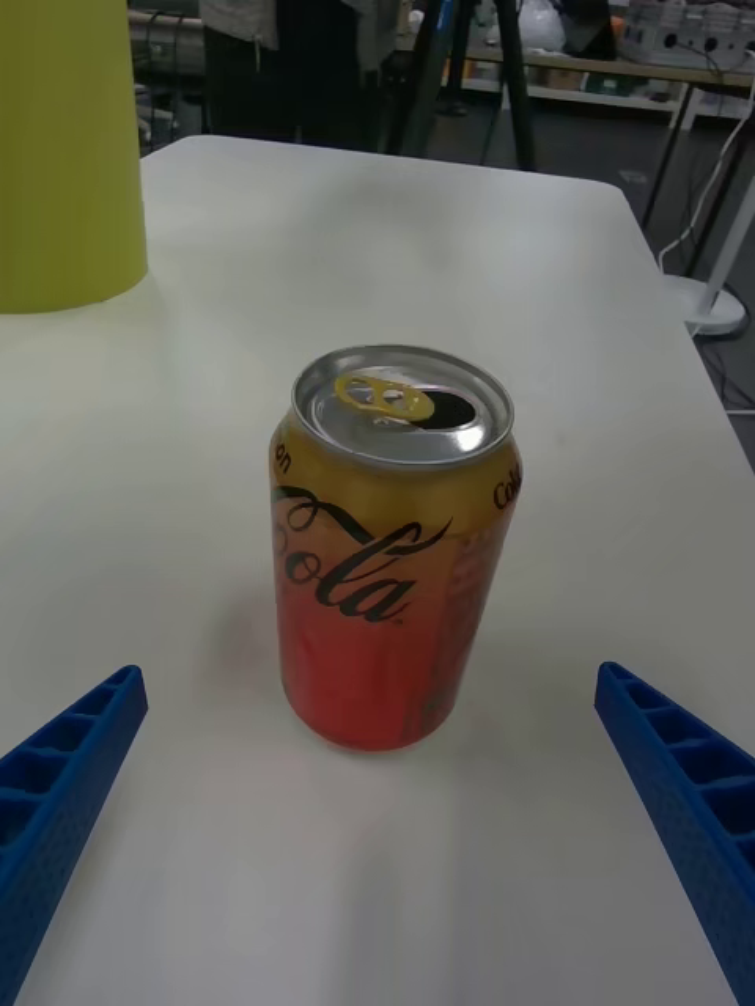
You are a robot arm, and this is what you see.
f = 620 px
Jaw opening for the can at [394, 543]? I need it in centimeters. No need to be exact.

Close to 6 cm.

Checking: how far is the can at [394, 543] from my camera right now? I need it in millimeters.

The camera is 145 mm from the can at [394, 543].

